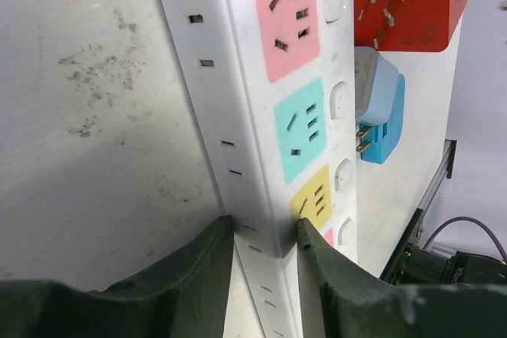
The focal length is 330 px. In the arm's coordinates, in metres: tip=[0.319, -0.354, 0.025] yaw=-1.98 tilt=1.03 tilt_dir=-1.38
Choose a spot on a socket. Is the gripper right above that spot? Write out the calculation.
Socket: pixel (299, 111)
Going straight down, the gripper lands at: (263, 222)
Gap right in the picture ~ 0.005 m
Gap up in the picture ~ 0.050 m
Picture right, in the arm's axes = (cos(yaw), sin(yaw)) = (cos(-1.98), sin(-1.98)) = (-0.398, -0.917)
Picture up, in the arm's axes = (-sin(yaw), cos(yaw)) = (0.917, -0.398)
Move = gap right * picture right + gap up * picture up = 0.005 * (-0.398, -0.917) + 0.050 * (0.917, -0.398) = (0.044, -0.024) m
Target = tip + move = (0.319, -0.354) + (0.044, -0.024) = (0.363, -0.378) m
Length of the move = sqrt(0.044**2 + (-0.024)**2) = 0.050 m
Lined up (within 0.02 m)? 0.050 >= 0.02, so no
